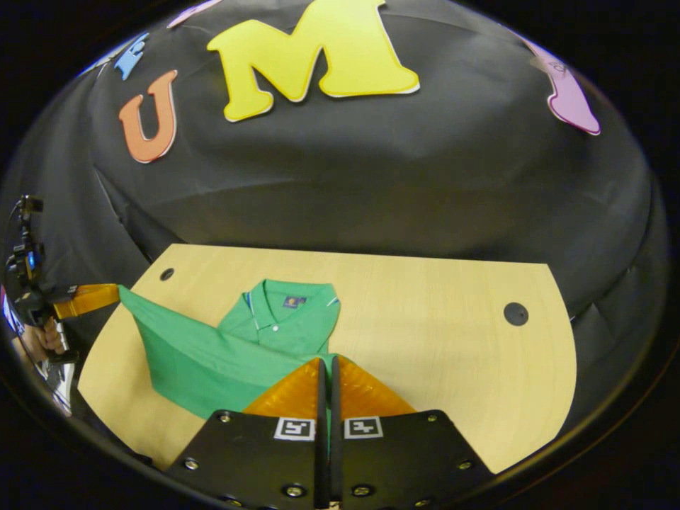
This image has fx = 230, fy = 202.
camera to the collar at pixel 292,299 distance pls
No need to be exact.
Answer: 0.40 metres
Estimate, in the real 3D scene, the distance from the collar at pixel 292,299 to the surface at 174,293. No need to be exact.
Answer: 0.32 metres
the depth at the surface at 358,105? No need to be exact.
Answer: 0.27 metres
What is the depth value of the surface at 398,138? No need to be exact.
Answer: 0.29 metres
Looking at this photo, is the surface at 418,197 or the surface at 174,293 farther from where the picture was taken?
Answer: the surface at 174,293
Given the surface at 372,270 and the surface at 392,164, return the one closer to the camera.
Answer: the surface at 392,164
